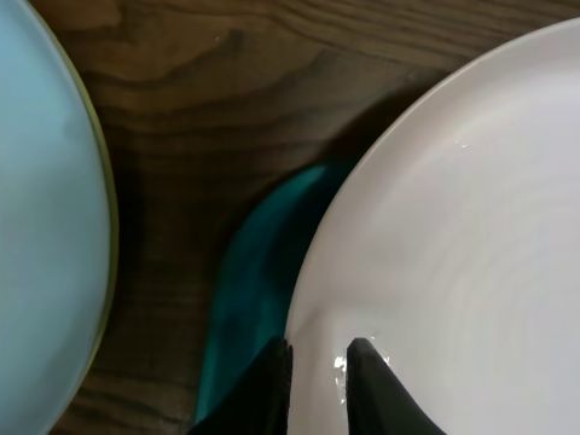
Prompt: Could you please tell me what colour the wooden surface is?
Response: Dark brown

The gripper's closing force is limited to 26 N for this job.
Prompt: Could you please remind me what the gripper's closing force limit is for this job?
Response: 26 N

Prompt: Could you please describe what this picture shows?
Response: A dark gripper is over a large pale round dish that partly covers a teal item on a wooden surface, with a light blue rimmed dish at the left.

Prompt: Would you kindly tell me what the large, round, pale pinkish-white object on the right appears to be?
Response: It appears to be a plate or shallow dish.

Prompt: depth check: pixel (525, 110) vs pixel (174, 286), which is farther
Response: Pixel (174, 286)

